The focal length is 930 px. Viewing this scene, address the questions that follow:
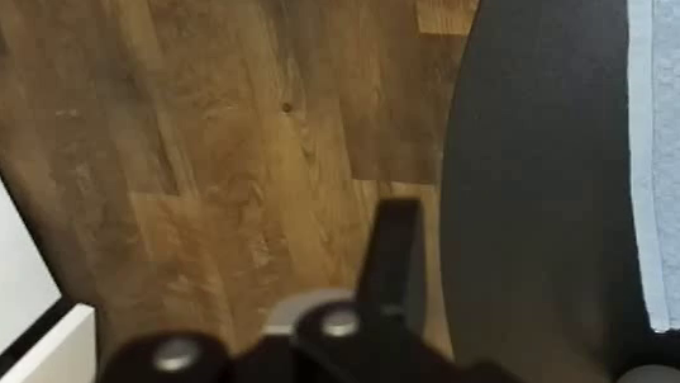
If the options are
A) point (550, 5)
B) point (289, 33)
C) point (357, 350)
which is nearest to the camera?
point (357, 350)

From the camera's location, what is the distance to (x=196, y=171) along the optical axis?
210.2 centimetres

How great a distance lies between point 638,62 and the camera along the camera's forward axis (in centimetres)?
47.8

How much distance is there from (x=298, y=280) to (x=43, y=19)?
764 mm

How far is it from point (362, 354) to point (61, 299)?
262.5cm

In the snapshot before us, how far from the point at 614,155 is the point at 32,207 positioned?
205.7 cm

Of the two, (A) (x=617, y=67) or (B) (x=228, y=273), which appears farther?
(B) (x=228, y=273)

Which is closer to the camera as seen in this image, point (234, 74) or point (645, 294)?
point (645, 294)

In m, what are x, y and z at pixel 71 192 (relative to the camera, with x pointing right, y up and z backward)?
(-0.606, 0.002, -2.297)

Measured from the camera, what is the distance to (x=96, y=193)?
2268mm

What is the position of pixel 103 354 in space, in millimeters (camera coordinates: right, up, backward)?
(-614, -430, -2652)

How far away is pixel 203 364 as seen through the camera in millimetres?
111

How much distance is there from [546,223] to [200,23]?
4.669 ft

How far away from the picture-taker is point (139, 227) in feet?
7.451

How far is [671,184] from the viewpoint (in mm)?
509

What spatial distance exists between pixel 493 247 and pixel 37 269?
88.16 inches

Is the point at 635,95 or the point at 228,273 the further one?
the point at 228,273

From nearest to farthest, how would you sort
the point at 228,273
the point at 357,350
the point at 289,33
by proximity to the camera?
the point at 357,350
the point at 289,33
the point at 228,273

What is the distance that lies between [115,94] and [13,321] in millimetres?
830

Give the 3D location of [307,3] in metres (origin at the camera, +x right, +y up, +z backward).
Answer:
(-0.058, 0.351, -1.756)

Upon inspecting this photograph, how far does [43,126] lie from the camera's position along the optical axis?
2216mm

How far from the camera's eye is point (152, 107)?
6.735ft

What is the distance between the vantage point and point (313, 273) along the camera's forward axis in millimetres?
2124
